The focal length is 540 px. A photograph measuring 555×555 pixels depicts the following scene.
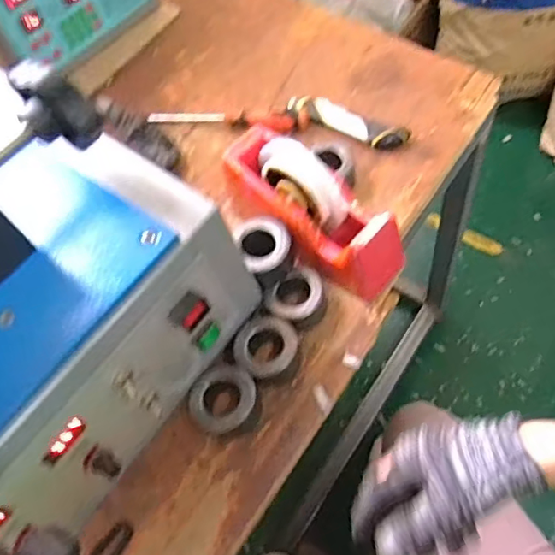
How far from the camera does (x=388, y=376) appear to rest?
114.9 centimetres

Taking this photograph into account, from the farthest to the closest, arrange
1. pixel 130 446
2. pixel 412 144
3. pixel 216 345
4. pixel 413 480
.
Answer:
pixel 412 144
pixel 216 345
pixel 130 446
pixel 413 480

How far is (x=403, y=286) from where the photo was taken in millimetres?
1220

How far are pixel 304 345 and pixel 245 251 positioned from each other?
0.114 m

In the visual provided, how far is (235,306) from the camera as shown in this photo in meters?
0.530

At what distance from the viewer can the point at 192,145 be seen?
2.374ft

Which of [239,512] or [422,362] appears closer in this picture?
[239,512]

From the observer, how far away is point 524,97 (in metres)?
1.380

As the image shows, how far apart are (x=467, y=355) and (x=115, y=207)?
934mm

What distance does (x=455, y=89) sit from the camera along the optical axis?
708 millimetres

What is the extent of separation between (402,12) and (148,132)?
3.406 ft

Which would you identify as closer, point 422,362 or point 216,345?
point 216,345

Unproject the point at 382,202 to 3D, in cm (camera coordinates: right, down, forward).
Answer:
(12.7, -8.9, 63.4)

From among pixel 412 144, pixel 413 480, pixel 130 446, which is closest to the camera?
pixel 413 480

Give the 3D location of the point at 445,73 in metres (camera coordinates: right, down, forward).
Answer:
(0.231, -0.278, 0.719)

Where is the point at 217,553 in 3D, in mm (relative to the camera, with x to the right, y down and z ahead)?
(-48, 238, 478)

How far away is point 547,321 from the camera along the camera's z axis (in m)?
1.172

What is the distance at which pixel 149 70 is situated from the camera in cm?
78.5

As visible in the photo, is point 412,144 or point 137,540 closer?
point 137,540

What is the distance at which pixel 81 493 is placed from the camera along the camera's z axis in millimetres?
514

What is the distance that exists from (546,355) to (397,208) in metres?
0.719

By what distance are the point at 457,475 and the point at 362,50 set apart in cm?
61.3

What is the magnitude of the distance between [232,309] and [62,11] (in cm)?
49.4
